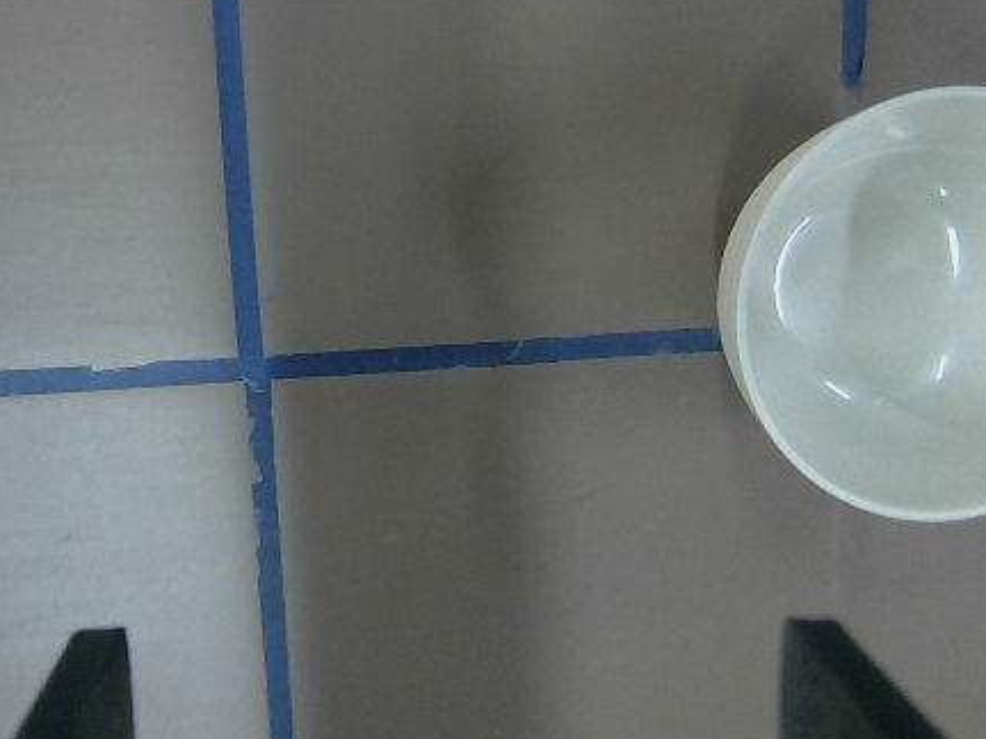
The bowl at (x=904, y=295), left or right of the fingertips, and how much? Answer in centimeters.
right 20.2 centimeters
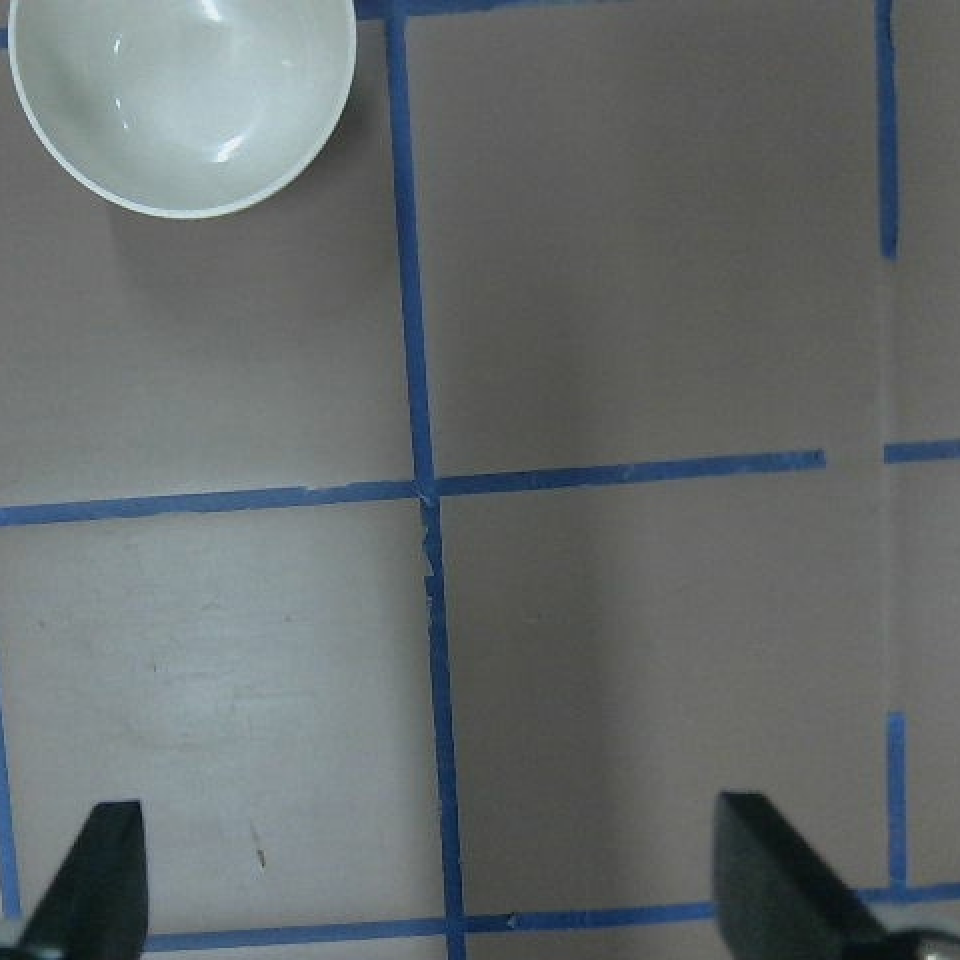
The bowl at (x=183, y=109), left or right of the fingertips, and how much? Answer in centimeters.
left 9.9 centimeters
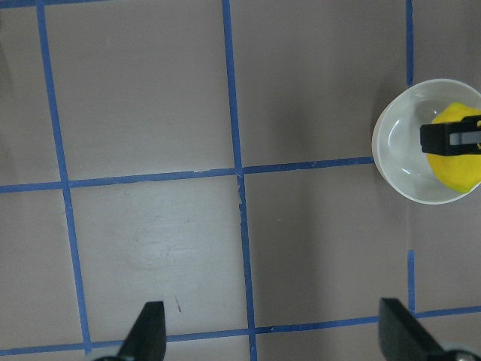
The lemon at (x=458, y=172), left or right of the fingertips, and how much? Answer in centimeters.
right 22.9 centimeters
